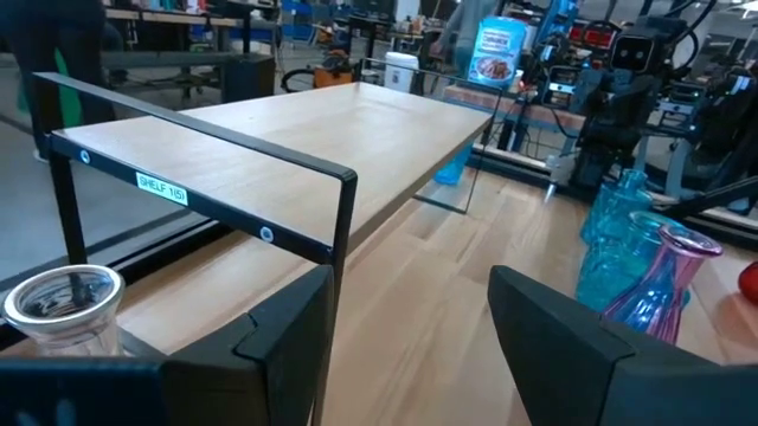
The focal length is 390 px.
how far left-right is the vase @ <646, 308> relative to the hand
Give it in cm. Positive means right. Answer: 16.6
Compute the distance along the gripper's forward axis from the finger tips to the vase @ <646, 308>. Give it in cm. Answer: 12.1
